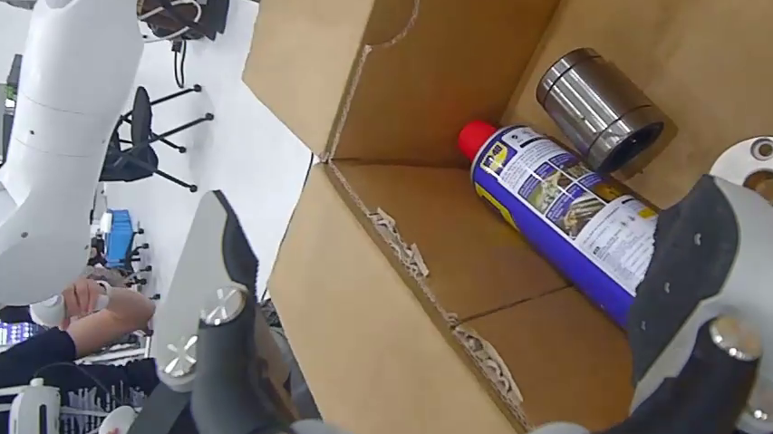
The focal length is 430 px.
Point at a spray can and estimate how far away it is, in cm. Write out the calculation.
Position in the image: (581, 219)
Edge pixels: (530, 242), (593, 172)
Apparent size = sqrt((593 - 530)**2 + (242 - 172)**2) = 94 px
Physical size ~ 6.0 cm
Distance from the camera = focal length * physical size / apparent size = 430 * 6.0 / 94 = 27.4 cm
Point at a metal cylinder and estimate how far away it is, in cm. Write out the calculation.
Position in the image: (597, 107)
Edge pixels: (552, 65), (639, 152)
Apparent size = sqrt((639 - 552)**2 + (152 - 65)**2) = 123 px
Physical size ~ 8.2 cm
Distance from the camera = focal length * physical size / apparent size = 430 * 8.2 / 123 = 28.7 cm
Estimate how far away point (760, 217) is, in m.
0.078
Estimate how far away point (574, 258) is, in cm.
25.4
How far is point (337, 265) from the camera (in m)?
0.270
